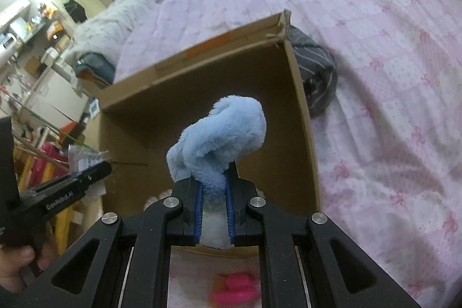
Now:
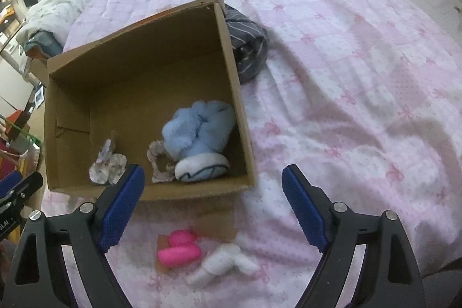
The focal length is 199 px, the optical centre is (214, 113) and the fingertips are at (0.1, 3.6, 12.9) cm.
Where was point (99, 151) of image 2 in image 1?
[157, 184]
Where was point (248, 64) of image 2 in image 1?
[317, 97]
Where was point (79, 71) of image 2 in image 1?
[135, 106]
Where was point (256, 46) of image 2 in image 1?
[325, 76]
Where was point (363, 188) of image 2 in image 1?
[420, 241]
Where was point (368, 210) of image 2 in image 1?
[420, 265]
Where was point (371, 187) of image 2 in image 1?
[427, 241]
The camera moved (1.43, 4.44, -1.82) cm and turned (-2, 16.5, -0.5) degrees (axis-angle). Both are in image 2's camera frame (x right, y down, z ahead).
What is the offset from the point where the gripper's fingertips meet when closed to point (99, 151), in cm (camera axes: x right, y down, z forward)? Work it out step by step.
Same point in image 1: (157, 184)
Lens distortion: noticeable, but triangulation still works here
Without the rotation = (157, 184) rotated by (2, -16.5, 0.5) degrees = (88, 185)
Parallax in y = 185 - 151 = 34 px
Pixels from centre = 185 - 113 = 72 px
Depth = (focal length * move down - pixels from centre * move ahead) / parallax = (199 * 4.44 - 72 * (-1.82)) / 34 = (883.56 - (-131.04)) / 34 = 1014.6 / 34 = 29.8 cm
Right of the camera: about -20.0 cm
Down from the camera: about 6.6 cm
Offset = (right, down, depth) - fingertips = (-20.0, 6.6, 29.8) - (0.1, 3.6, 12.9) = (-20.1, 3.0, 16.9) cm
Between the fingers? no
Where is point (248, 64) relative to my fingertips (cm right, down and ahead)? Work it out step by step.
Same point in image 1: (317, 97)
Lens distortion: noticeable, but triangulation still works here
Without the rotation = (317, 97) rotated by (2, -16.5, 0.5) degrees = (253, 92)
Parallax in y = 92 - 64 = 28 px
Pixels from centre = 92 - 113 = -21 px
Depth = (focal length * move down - pixels from centre * move ahead) / parallax = (199 * 4.44 - (-21) * (-1.82)) / 28 = (883.56 - 38.22) / 28 = 845.34 / 28 = 30.2 cm
Right of the camera: about 5.2 cm
Down from the camera: about -7.7 cm
Offset = (right, down, depth) - fingertips = (5.2, -7.7, 30.2) - (0.1, 3.6, 12.9) = (5.1, -11.3, 17.3) cm
Between the fingers? no
